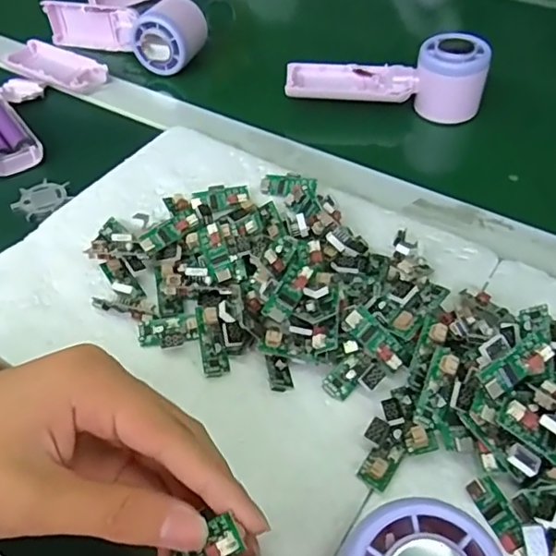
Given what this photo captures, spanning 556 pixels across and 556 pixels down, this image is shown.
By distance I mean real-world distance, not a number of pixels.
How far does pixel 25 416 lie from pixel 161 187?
235 mm

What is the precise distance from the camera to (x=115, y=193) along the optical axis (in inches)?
16.01

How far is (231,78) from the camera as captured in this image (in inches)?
40.17

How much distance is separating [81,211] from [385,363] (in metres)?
0.233

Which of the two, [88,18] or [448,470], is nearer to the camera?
[448,470]

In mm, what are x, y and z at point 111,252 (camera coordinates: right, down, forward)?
(-102, -16, 348)

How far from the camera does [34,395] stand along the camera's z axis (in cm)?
21.0

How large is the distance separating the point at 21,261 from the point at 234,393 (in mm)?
169

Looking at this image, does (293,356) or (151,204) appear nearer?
(293,356)

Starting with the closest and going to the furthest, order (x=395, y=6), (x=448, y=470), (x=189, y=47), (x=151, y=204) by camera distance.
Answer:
(x=448, y=470), (x=151, y=204), (x=189, y=47), (x=395, y=6)

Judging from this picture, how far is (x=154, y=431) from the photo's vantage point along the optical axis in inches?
8.30

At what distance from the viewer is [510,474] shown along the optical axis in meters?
0.260

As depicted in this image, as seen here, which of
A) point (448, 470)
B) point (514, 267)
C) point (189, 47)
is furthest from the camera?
point (189, 47)

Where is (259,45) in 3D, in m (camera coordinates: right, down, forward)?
(-0.030, -0.393, 0.966)

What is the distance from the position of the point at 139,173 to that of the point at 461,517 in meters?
0.323

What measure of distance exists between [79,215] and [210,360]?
157 millimetres

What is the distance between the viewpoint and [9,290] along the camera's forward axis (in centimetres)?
35.1

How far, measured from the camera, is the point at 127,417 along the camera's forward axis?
0.211 m

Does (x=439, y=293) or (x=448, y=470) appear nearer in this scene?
(x=448, y=470)

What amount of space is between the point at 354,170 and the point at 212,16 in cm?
36.7

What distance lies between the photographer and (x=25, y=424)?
0.205 m

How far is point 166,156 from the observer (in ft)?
1.427

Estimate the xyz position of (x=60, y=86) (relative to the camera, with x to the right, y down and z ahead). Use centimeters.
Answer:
(-19.5, -17.2, 51.1)
